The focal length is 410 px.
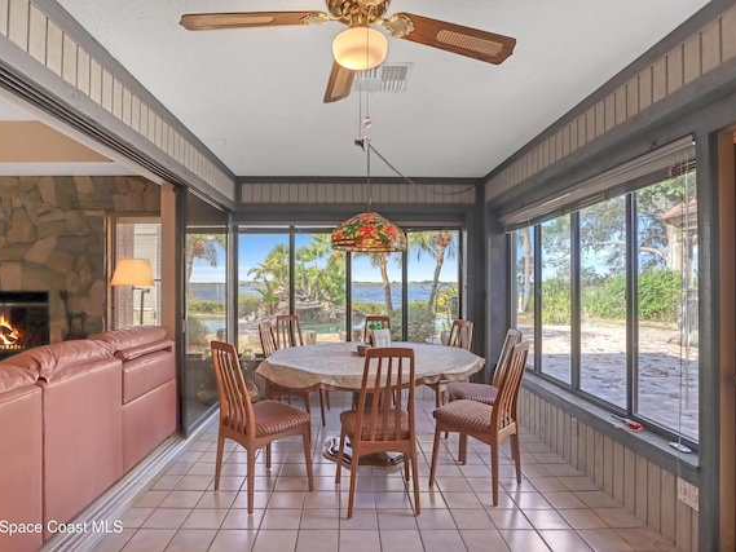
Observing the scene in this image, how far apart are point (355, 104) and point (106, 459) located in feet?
8.83

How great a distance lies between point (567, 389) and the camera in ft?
11.4

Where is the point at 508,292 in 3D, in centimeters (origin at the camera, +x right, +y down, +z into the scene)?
(160, 19, 474)

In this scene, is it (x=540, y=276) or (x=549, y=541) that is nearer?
(x=549, y=541)

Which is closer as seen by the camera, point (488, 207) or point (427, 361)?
point (427, 361)

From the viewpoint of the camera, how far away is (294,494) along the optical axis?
2610 millimetres

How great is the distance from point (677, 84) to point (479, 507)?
249 centimetres

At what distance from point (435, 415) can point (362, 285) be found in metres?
2.51

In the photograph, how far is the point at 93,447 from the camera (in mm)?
2236

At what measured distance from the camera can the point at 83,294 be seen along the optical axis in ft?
14.8

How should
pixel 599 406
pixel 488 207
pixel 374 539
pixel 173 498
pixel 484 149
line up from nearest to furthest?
pixel 374 539 → pixel 173 498 → pixel 599 406 → pixel 484 149 → pixel 488 207

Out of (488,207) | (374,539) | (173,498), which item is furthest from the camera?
(488,207)

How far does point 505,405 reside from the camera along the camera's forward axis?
263 cm

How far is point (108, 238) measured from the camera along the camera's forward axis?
4.50 m

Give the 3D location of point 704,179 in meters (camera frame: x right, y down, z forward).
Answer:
(1.57, -0.45, 1.96)

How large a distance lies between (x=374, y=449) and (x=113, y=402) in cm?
157

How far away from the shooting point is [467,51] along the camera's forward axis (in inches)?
60.4

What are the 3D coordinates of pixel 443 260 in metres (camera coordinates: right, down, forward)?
(0.92, -0.19, 5.13)

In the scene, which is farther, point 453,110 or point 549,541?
point 453,110

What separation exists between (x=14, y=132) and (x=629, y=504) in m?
5.57

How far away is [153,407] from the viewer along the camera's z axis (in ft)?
9.70

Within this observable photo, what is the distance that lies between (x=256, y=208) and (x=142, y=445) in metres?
2.88

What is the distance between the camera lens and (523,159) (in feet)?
12.5
